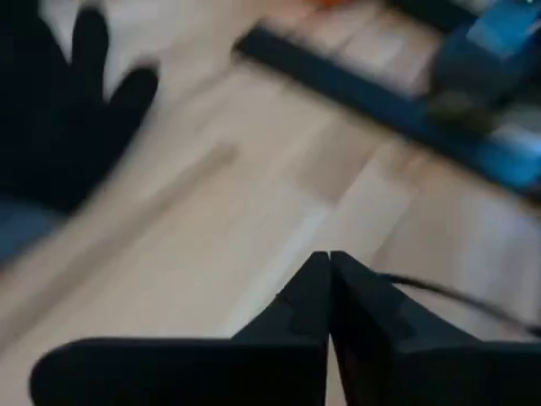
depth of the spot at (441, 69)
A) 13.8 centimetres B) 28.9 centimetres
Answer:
A
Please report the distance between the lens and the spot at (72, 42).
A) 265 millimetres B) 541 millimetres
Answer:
A
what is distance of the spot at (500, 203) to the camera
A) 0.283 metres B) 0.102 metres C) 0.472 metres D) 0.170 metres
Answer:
A
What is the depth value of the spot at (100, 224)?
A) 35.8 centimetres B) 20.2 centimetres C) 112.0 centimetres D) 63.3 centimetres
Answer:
B
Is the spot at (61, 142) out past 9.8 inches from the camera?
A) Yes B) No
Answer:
B
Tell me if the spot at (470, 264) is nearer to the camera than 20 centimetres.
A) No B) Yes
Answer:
A
